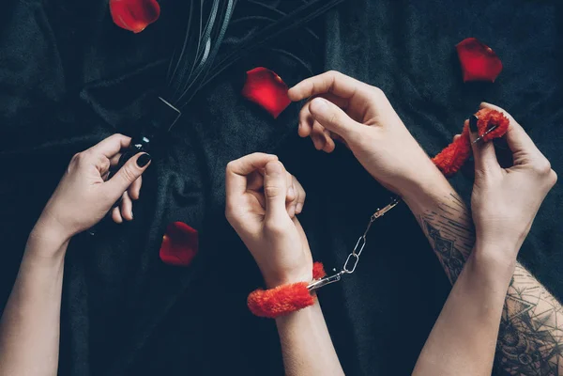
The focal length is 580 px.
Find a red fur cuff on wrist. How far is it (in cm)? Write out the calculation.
Location: (283, 297)
Edge pixels: (251, 311), (325, 274)
Size in pixels = √((325 - 251)² + (311 - 274)²) = 83 px
True size ≈ 7.7 cm
Distance from the camera = focal length × true size / size in pixels = 580 × 7.7 / 83 = 53.8 cm
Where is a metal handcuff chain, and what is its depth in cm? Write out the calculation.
Location: (355, 252)
Edge pixels: (311, 291), (398, 197)
Size in pixels = √((398 - 311)² + (291 - 197)²) = 128 px
True size ≈ 14.3 cm
Distance from the camera = focal length × true size / size in pixels = 580 × 14.3 / 128 = 64.8 cm
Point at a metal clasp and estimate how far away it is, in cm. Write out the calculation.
Location: (324, 281)
Edge pixels: (307, 288), (342, 272)
Size in pixels = √((342 - 307)² + (288 - 272)²) = 38 px
True size ≈ 3.8 cm
Distance from the camera = focal length × true size / size in pixels = 580 × 3.8 / 38 = 58.0 cm
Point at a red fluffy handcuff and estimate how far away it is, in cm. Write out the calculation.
Location: (442, 161)
Edge pixels: (256, 315), (502, 114)
Size in pixels = √((502 - 256)² + (315 - 114)²) = 318 px
True size ≈ 30.2 cm
Distance from the camera = focal length × true size / size in pixels = 580 × 30.2 / 318 = 55.1 cm
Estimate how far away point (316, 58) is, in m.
0.672
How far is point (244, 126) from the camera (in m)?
0.666
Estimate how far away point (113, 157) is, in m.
0.617
